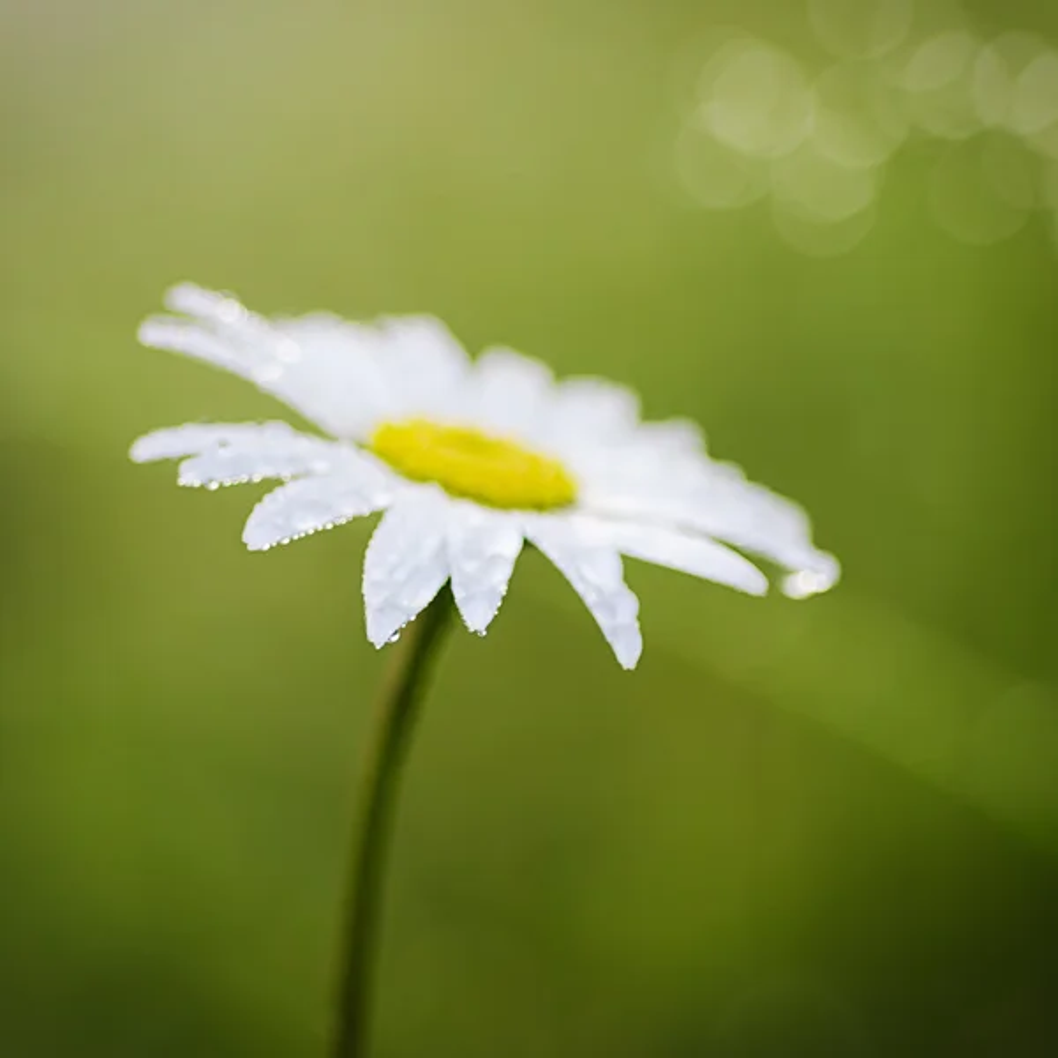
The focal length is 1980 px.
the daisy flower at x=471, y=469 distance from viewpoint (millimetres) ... 128
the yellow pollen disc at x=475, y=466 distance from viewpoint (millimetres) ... 129
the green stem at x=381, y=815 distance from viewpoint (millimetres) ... 116
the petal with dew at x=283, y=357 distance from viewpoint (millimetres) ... 139
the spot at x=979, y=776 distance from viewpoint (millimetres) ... 182
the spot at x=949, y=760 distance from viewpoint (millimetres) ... 182
